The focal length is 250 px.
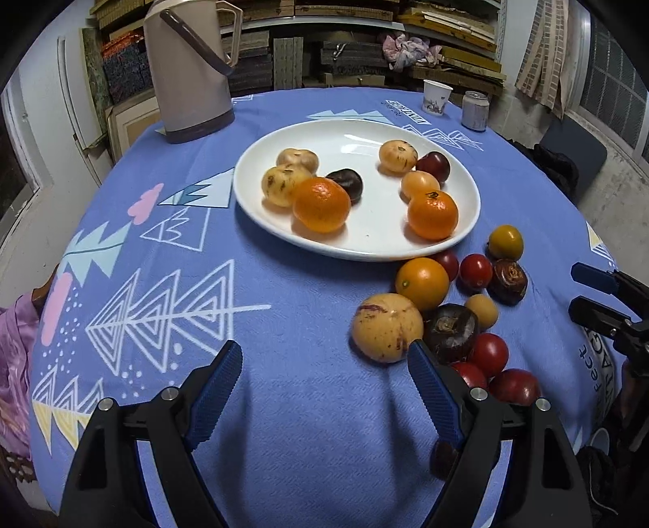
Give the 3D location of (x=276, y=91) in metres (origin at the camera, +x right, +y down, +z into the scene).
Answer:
(-0.132, -0.501, 0.531)

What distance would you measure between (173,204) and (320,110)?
357 millimetres

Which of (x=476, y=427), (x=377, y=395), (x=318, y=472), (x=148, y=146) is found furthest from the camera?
(x=148, y=146)

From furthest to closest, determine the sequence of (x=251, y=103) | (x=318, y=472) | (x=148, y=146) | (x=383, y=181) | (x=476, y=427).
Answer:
(x=251, y=103) > (x=148, y=146) > (x=383, y=181) > (x=318, y=472) > (x=476, y=427)

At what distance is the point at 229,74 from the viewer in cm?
34.0

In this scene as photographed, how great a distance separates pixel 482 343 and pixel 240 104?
0.651 metres

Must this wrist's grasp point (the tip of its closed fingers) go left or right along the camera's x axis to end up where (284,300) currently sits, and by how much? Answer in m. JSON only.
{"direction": "left", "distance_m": 0.030}

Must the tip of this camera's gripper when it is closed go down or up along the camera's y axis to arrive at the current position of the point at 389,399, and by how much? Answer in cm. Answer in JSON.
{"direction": "down", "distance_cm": 4.2}

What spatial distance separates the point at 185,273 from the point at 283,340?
0.109 m

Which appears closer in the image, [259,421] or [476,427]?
[476,427]

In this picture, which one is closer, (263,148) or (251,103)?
(263,148)

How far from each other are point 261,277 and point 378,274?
0.304 ft

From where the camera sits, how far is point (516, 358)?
148 millimetres

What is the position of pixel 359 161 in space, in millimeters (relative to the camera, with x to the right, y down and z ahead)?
(42, -144, 287)

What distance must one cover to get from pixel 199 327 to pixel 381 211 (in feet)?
0.620

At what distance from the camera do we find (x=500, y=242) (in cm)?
19.0

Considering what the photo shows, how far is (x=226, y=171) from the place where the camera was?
0.957 feet

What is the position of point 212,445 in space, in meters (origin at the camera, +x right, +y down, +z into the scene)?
(-0.071, 0.105, 0.117)

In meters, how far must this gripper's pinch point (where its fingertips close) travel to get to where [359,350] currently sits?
0.039

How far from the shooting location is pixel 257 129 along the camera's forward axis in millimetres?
377

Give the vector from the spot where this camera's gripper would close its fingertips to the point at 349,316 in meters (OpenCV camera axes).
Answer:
(0.017, -0.007, 0.044)

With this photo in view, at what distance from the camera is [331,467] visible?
0.374ft

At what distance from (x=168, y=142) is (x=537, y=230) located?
66.1 centimetres

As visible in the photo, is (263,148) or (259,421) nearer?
(259,421)

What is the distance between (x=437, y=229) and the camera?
18.5 centimetres

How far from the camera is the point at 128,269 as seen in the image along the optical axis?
0.647 ft

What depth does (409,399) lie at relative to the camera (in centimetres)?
13.8
